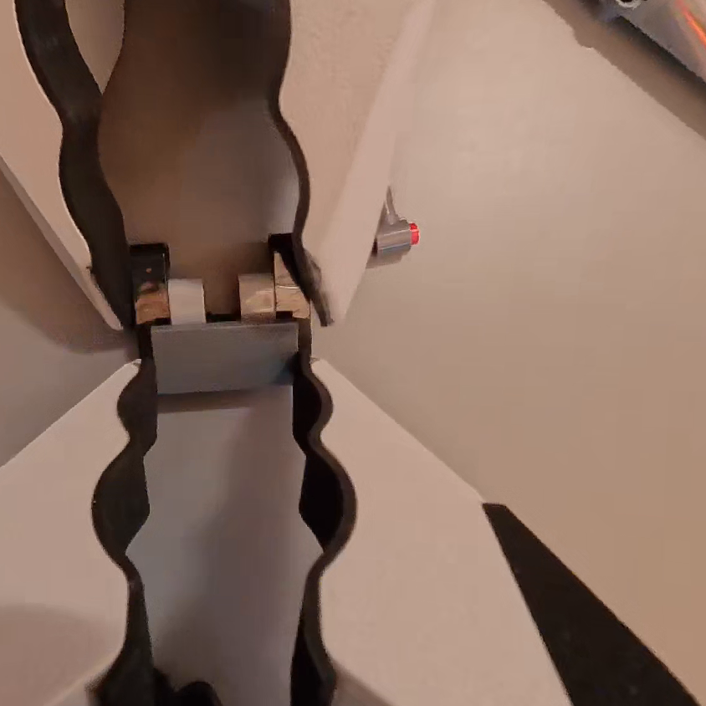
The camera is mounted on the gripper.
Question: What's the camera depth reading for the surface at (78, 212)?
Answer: 4.8 inches

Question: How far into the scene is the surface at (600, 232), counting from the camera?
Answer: 7.1 inches

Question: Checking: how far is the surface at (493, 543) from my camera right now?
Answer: 3.5 inches

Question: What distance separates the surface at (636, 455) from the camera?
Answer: 7.0 inches

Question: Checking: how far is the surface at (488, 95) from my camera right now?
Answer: 7.0 inches

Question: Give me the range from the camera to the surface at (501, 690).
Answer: 2.7 inches

